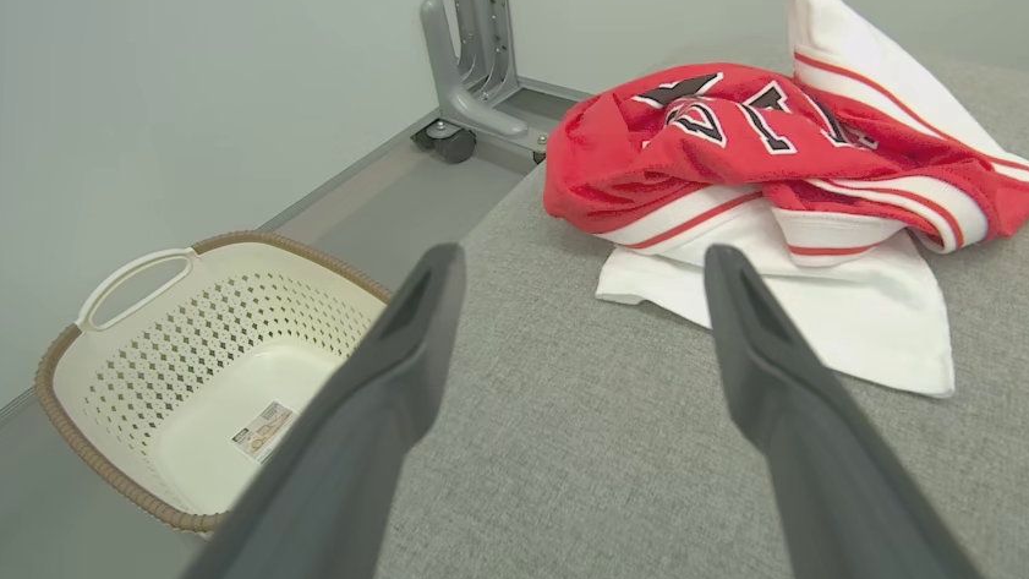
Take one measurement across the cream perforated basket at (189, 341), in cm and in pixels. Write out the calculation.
Physical size ≈ 20.9 cm
Edges: (108, 278), (270, 404)
Size in pixels = sqrt((270 - 108)^2 + (404 - 278)^2) = 205 px
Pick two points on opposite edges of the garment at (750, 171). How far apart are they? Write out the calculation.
Physical size ≈ 19.3 cm
Edges: (640, 78), (946, 337)
Size in pixels = sqrt((946 - 640)^2 + (337 - 78)^2) = 401 px
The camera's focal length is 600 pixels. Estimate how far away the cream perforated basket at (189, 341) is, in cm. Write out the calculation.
Depth = focal length * physical size / size in pixels = 600 * 20.9 / 205 = 61.2 cm
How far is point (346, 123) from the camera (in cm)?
77.9
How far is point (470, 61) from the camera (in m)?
0.976
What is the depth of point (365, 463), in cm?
6.9
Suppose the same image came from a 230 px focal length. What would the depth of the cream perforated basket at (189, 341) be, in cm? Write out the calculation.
Depth = focal length * physical size / size in pixels = 230 * 20.9 / 205 = 23.4 cm
